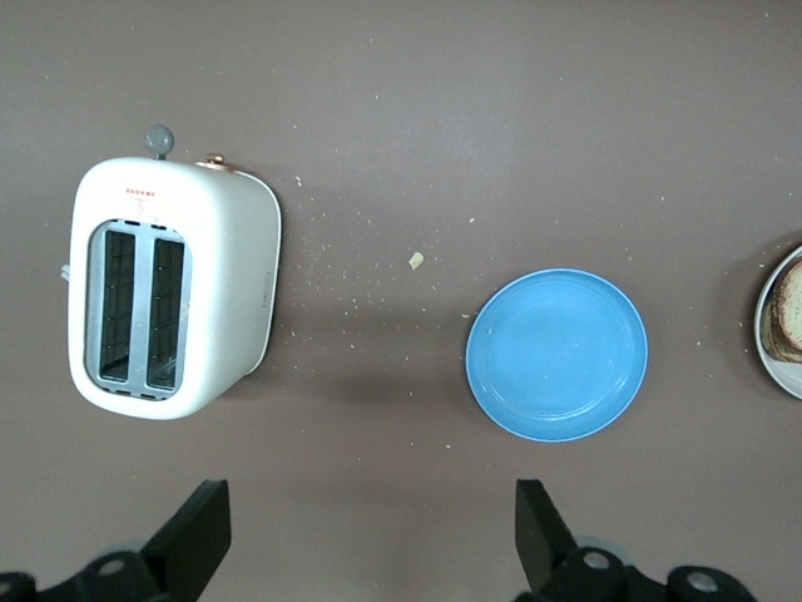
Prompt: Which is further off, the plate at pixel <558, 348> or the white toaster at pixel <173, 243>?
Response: The plate

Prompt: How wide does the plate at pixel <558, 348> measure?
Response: 19.8 cm

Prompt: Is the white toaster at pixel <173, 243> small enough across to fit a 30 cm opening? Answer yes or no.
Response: Yes

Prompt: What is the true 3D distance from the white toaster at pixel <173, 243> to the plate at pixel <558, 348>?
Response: 41.1 cm

